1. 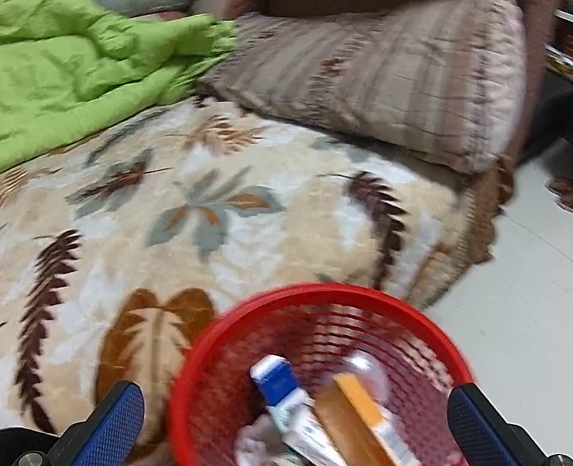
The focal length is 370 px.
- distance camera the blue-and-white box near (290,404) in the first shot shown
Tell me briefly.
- Maybe 0.299 m.
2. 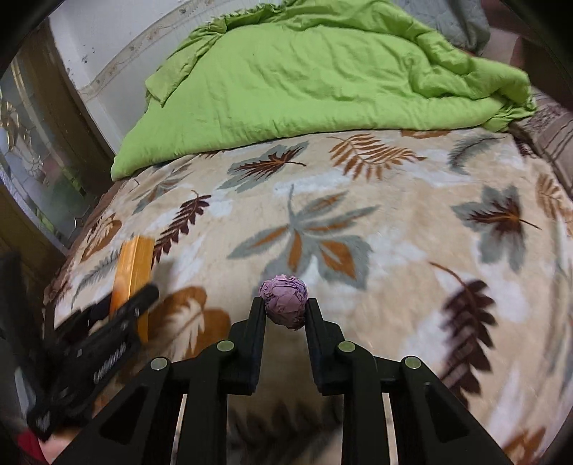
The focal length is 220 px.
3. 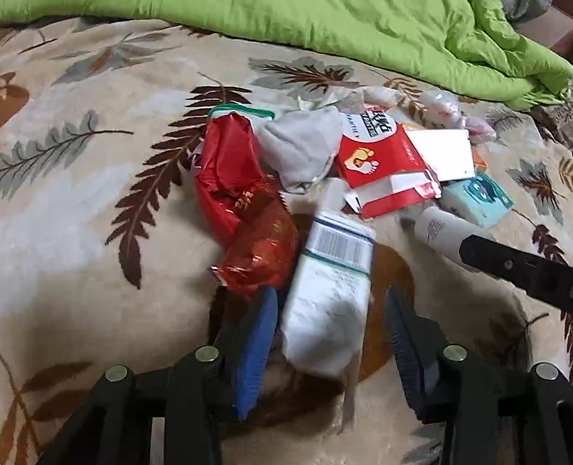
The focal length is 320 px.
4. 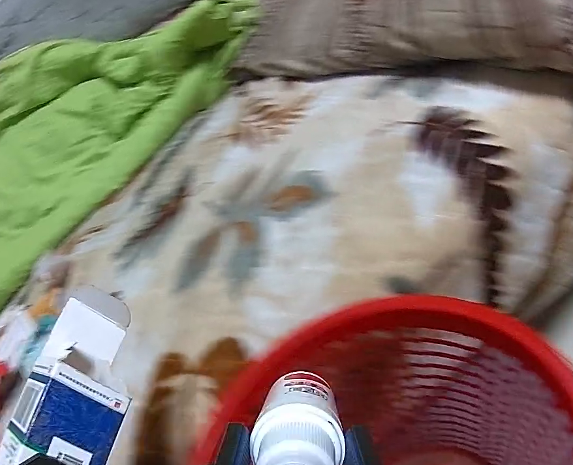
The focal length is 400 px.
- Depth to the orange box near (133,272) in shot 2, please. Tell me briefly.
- Approximately 0.163 m.
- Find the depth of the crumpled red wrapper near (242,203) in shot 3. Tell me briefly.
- 0.180 m from the camera.
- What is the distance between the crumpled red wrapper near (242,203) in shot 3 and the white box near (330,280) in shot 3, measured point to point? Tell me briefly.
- Looks like 0.069 m.
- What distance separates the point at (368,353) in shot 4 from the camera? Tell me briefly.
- Approximately 0.216 m.
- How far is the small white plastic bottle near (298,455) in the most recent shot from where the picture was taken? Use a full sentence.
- The camera is 0.093 m from the small white plastic bottle near (298,455) in the most recent shot.
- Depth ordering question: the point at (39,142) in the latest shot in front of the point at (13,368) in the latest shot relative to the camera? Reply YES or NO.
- NO
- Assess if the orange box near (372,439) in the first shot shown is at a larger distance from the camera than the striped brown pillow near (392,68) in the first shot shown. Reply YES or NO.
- NO
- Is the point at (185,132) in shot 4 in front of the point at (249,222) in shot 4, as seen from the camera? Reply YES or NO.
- NO
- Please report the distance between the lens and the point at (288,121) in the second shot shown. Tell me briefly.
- 0.383 m from the camera.
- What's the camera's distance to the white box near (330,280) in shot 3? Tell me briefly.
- Roughly 0.146 m from the viewpoint.
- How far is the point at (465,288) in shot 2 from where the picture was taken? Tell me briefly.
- Estimated at 0.140 m.
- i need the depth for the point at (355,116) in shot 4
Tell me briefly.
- It's about 0.385 m away.
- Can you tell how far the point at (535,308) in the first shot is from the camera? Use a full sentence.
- The camera is 0.820 m from the point at (535,308) in the first shot.
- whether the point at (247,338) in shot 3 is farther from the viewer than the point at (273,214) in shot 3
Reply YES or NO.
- NO
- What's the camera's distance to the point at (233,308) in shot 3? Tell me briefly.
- I'd say 0.163 m.
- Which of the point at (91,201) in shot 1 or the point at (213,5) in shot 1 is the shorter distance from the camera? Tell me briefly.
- The point at (91,201) in shot 1 is nearer the lens.
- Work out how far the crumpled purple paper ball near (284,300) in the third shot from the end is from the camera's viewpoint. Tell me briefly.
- I'd estimate 0.112 m.
